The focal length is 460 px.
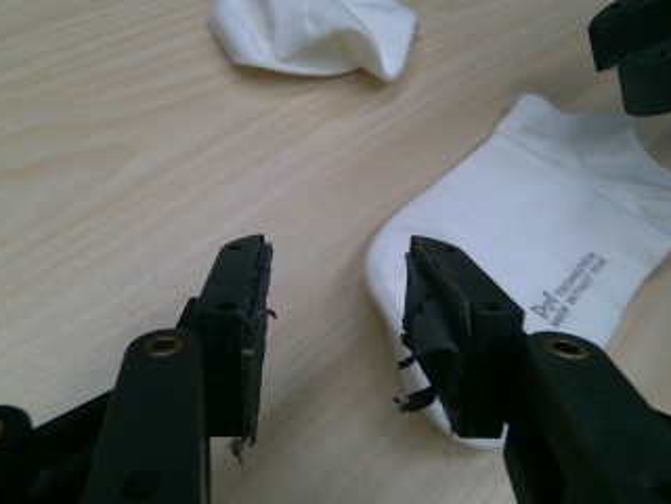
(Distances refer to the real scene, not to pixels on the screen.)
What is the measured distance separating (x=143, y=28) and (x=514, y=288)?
191mm

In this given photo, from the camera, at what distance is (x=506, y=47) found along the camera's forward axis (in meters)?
0.257

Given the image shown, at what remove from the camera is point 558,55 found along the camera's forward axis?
0.264m

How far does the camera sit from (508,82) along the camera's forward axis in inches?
9.36

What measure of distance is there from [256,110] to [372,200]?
2.43 inches

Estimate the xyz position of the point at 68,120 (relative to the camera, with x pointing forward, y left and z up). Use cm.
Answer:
(16.0, 9.9, 4.9)

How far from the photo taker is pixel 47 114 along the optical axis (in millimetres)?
160

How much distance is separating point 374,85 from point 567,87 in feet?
0.362

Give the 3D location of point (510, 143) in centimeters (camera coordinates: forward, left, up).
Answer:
(19.4, -7.2, 4.5)

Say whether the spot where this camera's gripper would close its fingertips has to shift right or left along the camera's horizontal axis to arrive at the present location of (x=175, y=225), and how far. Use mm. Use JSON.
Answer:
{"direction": "left", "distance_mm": 54}

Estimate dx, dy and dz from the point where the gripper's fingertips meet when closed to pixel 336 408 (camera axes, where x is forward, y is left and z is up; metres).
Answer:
(0.016, 0.000, -0.037)

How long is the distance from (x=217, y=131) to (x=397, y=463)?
13.2cm

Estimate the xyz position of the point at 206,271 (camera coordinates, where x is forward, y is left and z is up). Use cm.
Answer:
(14.2, 4.1, -0.6)

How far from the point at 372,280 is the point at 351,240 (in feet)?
0.066

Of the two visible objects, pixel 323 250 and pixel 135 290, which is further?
pixel 323 250

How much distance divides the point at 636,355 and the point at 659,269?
4.6 centimetres

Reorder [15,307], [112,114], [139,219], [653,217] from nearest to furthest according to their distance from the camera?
[15,307], [139,219], [112,114], [653,217]

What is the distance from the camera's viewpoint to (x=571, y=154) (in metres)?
0.204

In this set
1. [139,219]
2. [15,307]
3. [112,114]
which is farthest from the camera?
[112,114]

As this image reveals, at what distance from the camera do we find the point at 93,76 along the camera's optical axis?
0.175m

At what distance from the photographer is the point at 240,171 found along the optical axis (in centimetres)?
16.7

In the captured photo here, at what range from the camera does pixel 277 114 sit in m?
0.187

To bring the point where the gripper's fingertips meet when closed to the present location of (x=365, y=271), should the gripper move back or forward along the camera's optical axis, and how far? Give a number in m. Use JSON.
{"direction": "forward", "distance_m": 0.038}

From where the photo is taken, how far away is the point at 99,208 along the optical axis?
0.145 m

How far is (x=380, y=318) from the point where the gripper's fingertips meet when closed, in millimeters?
39

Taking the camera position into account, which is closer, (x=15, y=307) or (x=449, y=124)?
(x=15, y=307)

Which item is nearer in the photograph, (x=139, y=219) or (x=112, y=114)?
(x=139, y=219)
